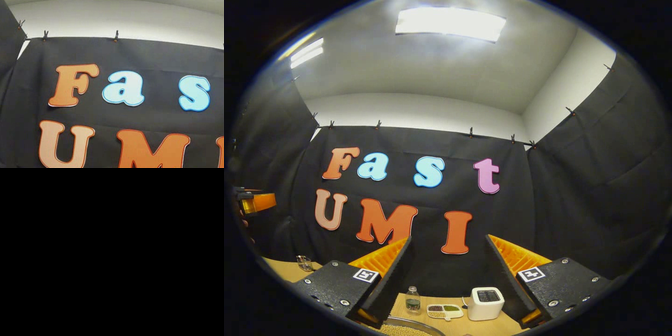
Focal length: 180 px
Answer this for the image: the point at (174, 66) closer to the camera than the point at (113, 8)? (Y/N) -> Y
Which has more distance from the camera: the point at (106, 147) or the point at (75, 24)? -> The point at (75, 24)
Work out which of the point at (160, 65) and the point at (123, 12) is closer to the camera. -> The point at (160, 65)
